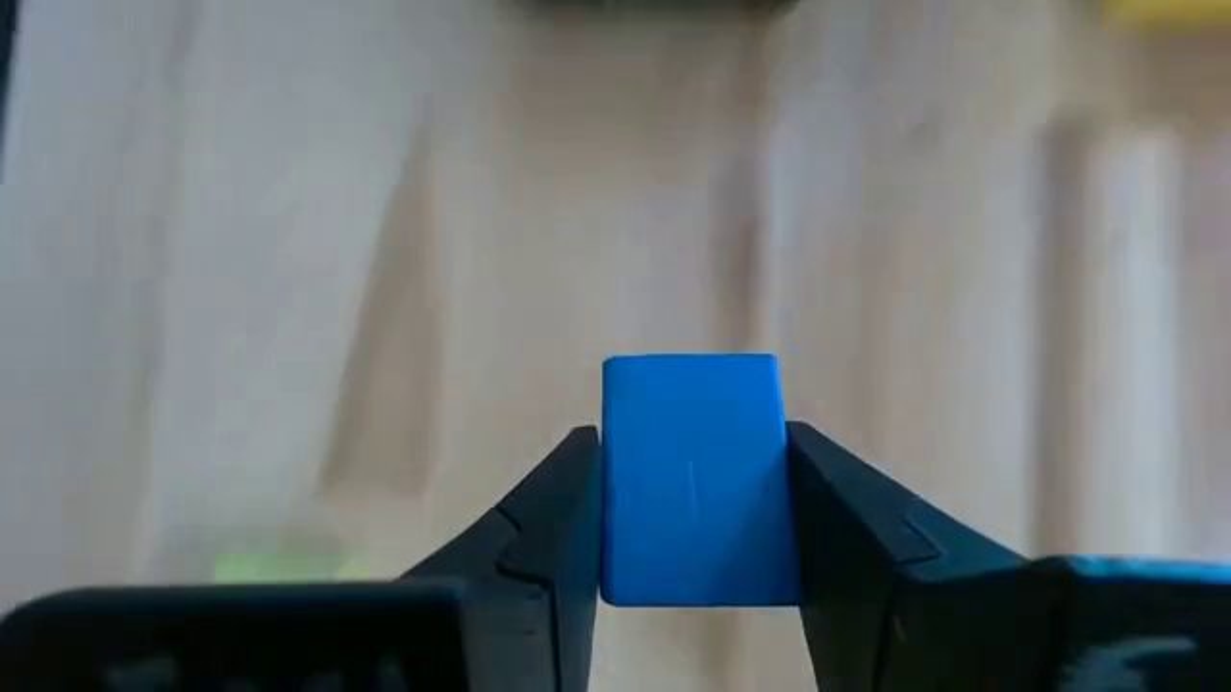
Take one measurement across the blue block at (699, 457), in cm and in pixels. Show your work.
Physical span ~ 3.9 cm
Edges: (698, 354), (701, 605)
Apparent span = sqrt((701 - 698)**2 + (605 - 354)**2) = 251 px
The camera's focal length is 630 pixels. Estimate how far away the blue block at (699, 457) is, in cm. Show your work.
Distance from the camera = focal length * physical span / apparent span = 630 * 3.9 / 251 = 9.8 cm
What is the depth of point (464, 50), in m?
0.190
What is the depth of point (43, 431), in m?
0.179
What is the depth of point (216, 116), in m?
0.185
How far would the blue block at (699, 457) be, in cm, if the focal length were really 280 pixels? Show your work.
Distance from the camera = focal length * physical span / apparent span = 280 * 3.9 / 251 = 4.4 cm
